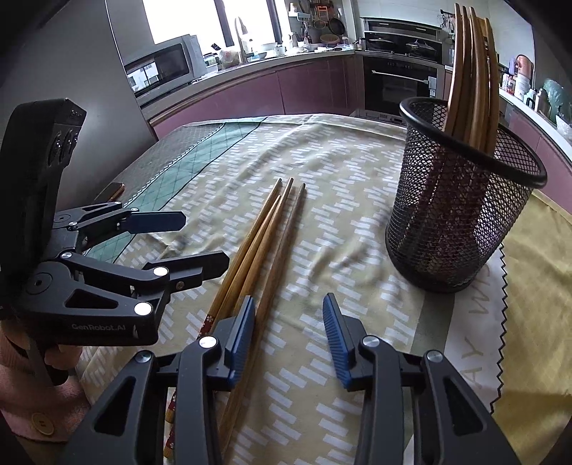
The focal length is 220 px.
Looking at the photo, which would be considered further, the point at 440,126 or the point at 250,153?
the point at 250,153

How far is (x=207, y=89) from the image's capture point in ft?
2.05

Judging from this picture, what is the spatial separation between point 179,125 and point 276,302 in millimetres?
753

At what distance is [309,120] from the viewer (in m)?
0.29

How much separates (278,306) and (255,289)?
0.067ft

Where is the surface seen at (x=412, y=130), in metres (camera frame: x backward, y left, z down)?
(-0.080, -0.059, -0.055)

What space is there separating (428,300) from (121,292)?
0.17 metres

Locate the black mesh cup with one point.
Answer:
(461, 200)

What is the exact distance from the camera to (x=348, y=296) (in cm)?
13.1

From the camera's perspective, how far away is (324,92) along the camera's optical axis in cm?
135.0

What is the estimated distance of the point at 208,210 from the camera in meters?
0.20

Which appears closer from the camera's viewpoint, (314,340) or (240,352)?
(240,352)

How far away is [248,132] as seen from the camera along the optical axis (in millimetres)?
310

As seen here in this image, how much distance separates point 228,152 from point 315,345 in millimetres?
270

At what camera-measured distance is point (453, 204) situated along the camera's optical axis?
7.6cm

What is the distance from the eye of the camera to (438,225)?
9.1 cm

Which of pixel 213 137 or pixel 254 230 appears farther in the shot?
pixel 213 137

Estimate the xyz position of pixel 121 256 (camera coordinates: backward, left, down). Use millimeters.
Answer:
(-189, 181, 10)
